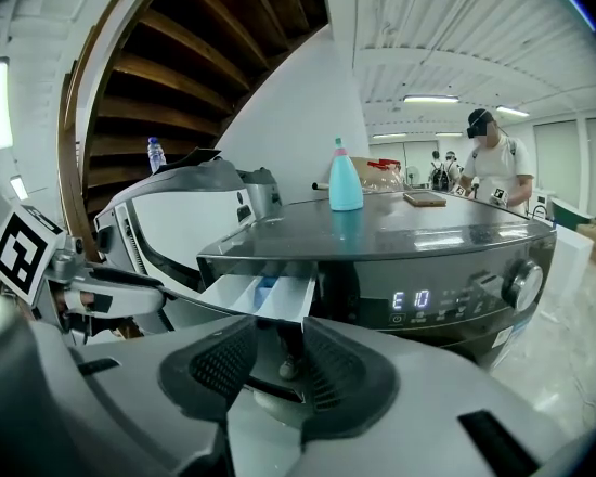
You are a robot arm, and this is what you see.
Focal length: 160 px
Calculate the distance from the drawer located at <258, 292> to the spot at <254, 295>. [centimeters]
0.7cm
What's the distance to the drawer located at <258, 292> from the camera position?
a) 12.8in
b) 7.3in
b)
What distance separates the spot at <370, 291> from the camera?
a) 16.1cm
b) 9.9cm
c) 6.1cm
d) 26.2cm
a)
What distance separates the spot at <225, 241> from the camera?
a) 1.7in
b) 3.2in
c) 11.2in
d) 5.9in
c)
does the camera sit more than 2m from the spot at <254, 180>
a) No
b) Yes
a)
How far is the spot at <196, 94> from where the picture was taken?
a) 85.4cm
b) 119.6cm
a)
